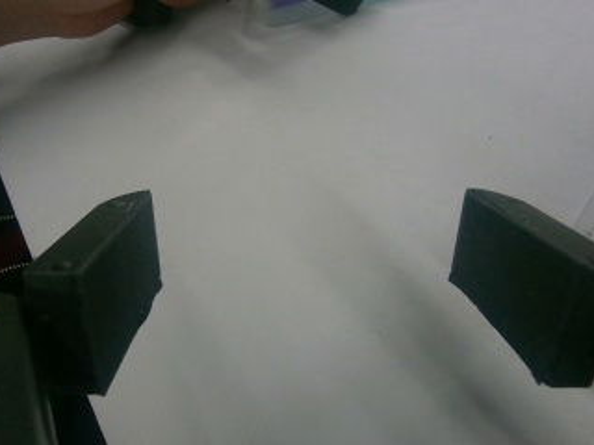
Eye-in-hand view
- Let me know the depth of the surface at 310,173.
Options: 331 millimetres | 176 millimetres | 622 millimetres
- 176 millimetres
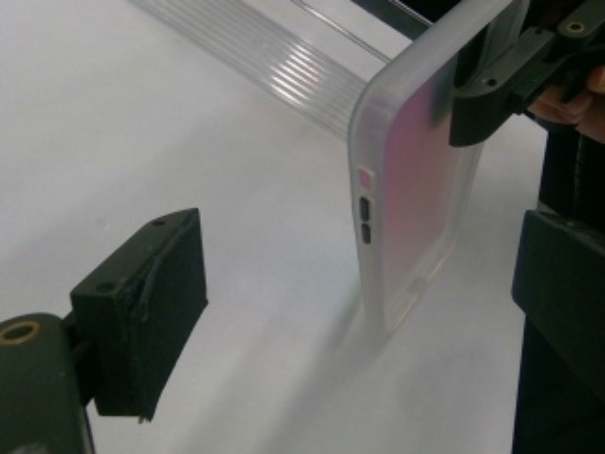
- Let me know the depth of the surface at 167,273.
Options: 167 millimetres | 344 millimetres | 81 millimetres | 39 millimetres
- 81 millimetres
